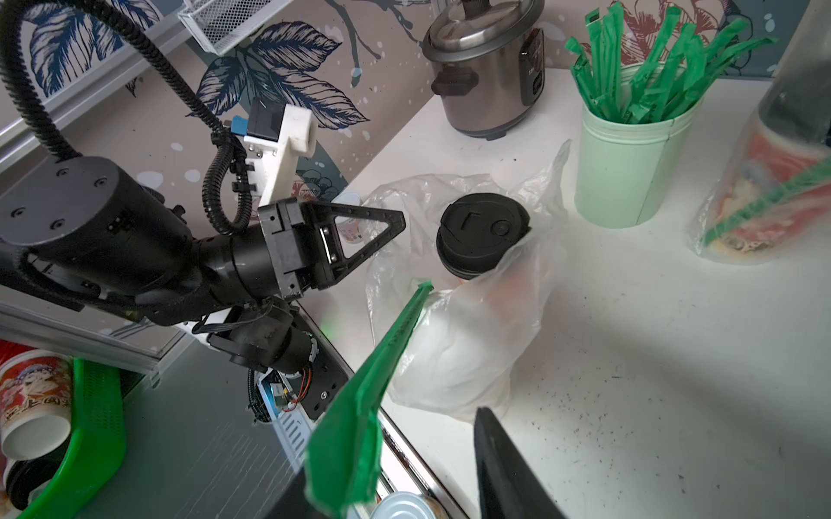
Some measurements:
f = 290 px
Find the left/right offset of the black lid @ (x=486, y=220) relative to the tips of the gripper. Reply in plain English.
It comes to 6.4 cm to the right.
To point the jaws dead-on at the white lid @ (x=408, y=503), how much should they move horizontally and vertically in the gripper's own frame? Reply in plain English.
You'd move 0.6 cm to the left and 23.4 cm down.
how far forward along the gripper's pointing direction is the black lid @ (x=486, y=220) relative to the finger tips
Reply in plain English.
Still 18.7 cm.
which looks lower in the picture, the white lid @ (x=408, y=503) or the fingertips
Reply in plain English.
In the picture, the white lid @ (x=408, y=503) appears lower than the fingertips.
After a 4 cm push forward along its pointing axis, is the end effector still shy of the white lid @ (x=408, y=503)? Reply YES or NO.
YES
